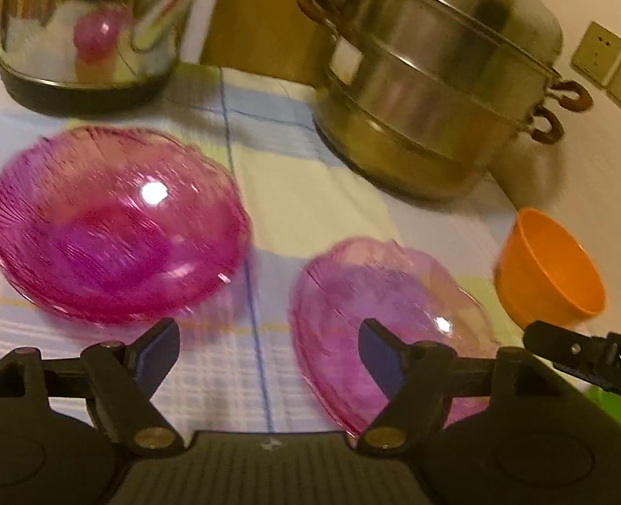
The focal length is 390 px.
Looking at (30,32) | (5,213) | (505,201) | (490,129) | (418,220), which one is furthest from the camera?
(505,201)

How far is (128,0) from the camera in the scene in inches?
10.61

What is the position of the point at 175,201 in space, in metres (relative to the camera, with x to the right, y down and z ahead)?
(-0.105, -0.039, 0.290)

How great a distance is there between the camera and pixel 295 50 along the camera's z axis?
1.738ft

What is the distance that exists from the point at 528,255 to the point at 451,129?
0.149 m

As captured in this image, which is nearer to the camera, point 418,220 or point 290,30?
point 418,220

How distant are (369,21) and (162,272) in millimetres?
312

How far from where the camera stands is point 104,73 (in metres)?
0.310

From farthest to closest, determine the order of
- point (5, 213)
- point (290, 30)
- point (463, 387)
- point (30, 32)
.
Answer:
point (290, 30) > point (30, 32) > point (5, 213) > point (463, 387)

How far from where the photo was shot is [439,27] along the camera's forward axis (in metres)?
0.312

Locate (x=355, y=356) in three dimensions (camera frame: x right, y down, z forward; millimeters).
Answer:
(34, 76, 282)

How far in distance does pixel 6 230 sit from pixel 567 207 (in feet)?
2.161

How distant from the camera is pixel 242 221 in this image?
26.9cm

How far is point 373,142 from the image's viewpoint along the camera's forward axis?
40.7 centimetres

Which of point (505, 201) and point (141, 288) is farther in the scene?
point (505, 201)

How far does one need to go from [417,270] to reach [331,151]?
206 millimetres

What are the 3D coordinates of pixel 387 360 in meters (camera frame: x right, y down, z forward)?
(0.024, 0.033, 0.117)

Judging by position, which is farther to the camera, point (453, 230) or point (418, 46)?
point (453, 230)

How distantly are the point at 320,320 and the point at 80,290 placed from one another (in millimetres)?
166

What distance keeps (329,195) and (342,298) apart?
5.48 inches

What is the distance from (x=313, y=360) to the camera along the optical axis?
0.244 m

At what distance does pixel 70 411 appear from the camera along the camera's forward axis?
169mm

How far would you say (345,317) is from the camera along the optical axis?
30.0cm
